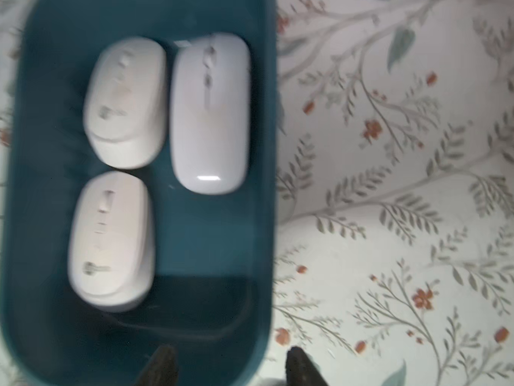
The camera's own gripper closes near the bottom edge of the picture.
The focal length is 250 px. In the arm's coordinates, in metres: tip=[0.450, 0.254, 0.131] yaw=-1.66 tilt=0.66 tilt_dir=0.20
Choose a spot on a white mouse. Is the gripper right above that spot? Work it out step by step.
White mouse: pixel (211, 71)
Where the gripper would land: (259, 313)
Offset right in the picture ≈ -0.027 m
Offset up in the picture ≈ 0.157 m
Picture right, in the arm's axes = (cos(yaw), sin(yaw)) = (cos(-1.66), sin(-1.66)) = (-0.089, -0.996)
Picture up, in the arm's axes = (-sin(yaw), cos(yaw)) = (0.996, -0.089)
Move = offset right · picture right + offset up · picture up = -0.027 · (-0.089, -0.996) + 0.157 · (0.996, -0.089) = (0.159, 0.013) m
New position = tip + move = (0.450, 0.254) + (0.159, 0.013) = (0.609, 0.267) m
Length of the move = √(0.159² + 0.013²) = 0.160 m
Lined up (within 0.02 m)? 0.160 ≥ 0.02, so no
